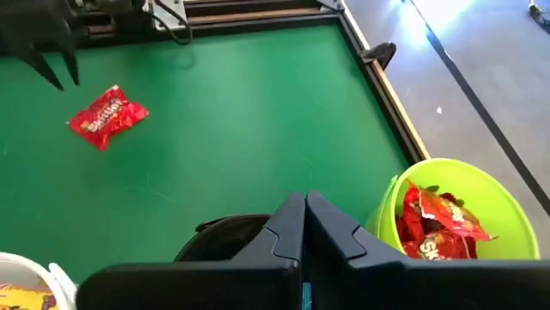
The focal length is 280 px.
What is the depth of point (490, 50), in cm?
199.7
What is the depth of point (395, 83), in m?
1.707
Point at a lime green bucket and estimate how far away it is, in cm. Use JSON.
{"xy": [461, 180], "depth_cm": 31.4}
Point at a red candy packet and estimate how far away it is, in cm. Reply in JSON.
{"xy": [113, 114], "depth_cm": 38.5}
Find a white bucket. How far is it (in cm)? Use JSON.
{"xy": [23, 274], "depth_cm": 22.8}
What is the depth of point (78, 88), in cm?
40.9
